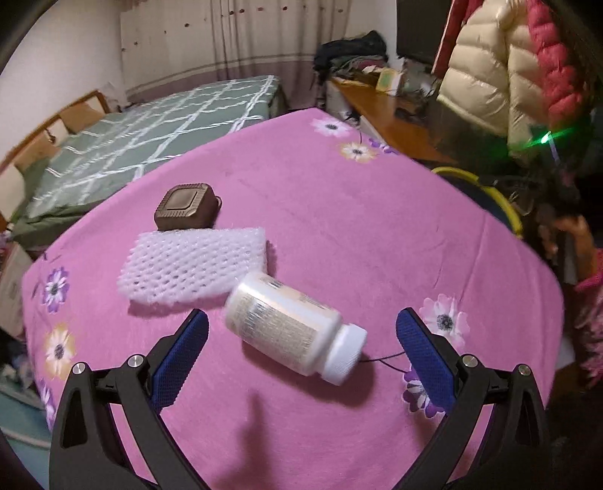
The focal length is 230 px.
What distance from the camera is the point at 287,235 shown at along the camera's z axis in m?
0.230

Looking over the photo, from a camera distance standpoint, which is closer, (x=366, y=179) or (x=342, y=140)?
(x=366, y=179)

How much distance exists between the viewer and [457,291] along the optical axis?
0.183 m

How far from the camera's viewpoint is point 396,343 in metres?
0.159

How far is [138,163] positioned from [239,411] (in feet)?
3.255

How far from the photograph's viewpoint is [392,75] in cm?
127.9

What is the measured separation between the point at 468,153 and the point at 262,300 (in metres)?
0.848

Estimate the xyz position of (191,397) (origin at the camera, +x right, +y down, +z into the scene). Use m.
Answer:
(-0.080, 0.111, 0.132)

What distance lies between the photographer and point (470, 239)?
22.4cm

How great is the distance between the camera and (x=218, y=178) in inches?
11.46

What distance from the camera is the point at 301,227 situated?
23.7cm

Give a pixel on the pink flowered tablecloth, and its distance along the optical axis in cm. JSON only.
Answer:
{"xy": [339, 234], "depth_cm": 23.0}

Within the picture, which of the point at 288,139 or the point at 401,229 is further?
the point at 288,139

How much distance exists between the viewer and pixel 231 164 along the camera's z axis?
1.009ft

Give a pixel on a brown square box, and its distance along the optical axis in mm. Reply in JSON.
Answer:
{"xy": [185, 207], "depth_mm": 222}

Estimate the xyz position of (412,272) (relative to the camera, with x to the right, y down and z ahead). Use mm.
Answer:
(107, 23, 200)

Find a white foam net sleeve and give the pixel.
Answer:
(196,264)

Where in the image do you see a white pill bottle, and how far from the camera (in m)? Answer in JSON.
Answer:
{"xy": [294, 332], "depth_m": 0.127}

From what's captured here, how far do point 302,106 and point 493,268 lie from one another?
3041 mm

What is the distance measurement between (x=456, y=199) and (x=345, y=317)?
0.814 feet

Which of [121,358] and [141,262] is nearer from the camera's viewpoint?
[121,358]
